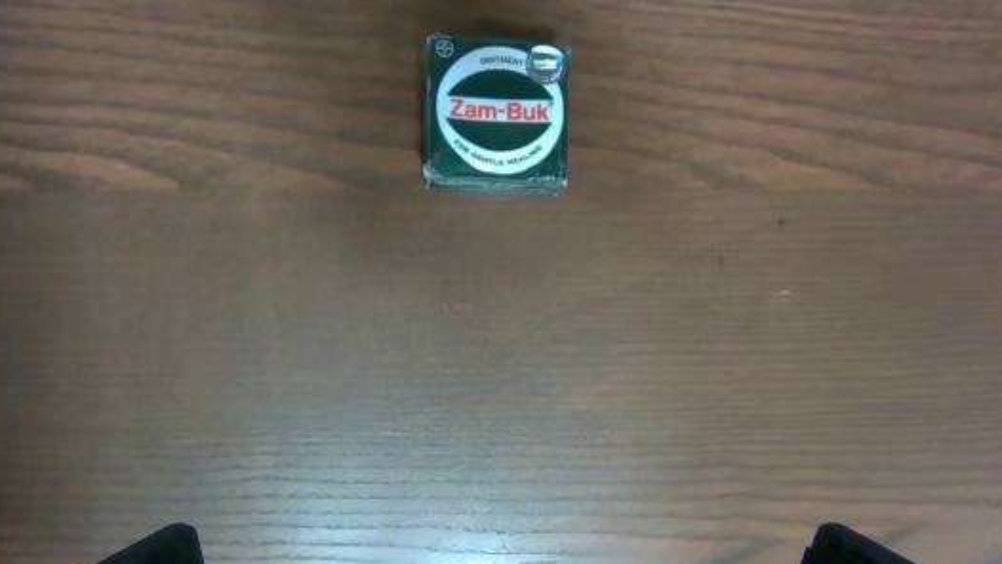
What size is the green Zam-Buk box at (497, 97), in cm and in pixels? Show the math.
Actual size ≈ 6.5 cm
Edges: (494, 191), (499, 41)
Apparent size = √((499 - 494)² + (191 - 41)²) = 150 px
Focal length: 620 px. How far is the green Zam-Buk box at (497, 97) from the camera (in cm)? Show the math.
Depth = focal length · actual size / apparent size = 620 · 6.5 / 150 = 26.9 cm
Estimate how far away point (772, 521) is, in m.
0.317
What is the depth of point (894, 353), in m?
0.322
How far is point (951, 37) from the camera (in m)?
0.322
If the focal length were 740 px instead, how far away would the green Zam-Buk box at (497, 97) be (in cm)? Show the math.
Depth = focal length · actual size / apparent size = 740 · 6.5 / 150 = 32.1 cm
